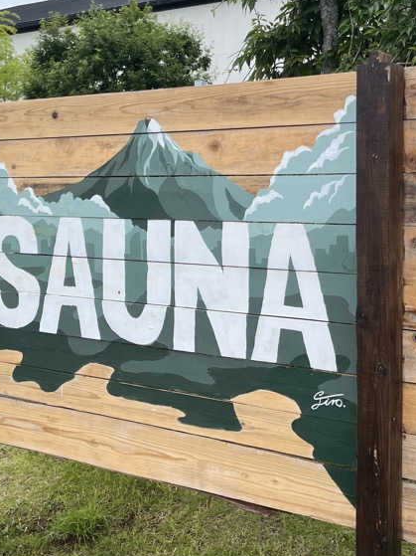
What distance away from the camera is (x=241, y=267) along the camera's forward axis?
7.52 ft

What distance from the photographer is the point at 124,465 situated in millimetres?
2647

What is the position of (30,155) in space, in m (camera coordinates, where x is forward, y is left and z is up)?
(2.79, 0.67, 0.46)

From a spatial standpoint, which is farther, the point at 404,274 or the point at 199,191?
the point at 199,191

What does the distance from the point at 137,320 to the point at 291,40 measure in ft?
8.86

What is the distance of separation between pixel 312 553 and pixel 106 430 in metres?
1.15

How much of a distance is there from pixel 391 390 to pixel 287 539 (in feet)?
5.25

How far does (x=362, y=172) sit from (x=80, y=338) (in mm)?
1248

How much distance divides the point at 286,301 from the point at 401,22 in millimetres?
2074

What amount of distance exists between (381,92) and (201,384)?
3.53 feet

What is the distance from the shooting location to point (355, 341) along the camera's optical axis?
81.9 inches

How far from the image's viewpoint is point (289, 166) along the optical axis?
217cm

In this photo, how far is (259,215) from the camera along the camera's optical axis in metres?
2.24

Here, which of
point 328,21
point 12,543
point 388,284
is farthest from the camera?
point 328,21

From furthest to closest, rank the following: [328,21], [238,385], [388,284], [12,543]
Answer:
[328,21]
[12,543]
[238,385]
[388,284]

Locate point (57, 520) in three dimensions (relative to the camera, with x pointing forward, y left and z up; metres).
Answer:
(3.48, 0.69, -1.10)

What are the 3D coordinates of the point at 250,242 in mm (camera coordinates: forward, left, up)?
(2265, -131, 110)

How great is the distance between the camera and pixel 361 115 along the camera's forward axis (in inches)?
77.9

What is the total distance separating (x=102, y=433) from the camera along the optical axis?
2696mm

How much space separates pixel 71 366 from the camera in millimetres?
2758

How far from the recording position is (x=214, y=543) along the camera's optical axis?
3.32m

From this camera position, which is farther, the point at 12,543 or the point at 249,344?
the point at 12,543

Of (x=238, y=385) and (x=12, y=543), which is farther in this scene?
(x=12, y=543)
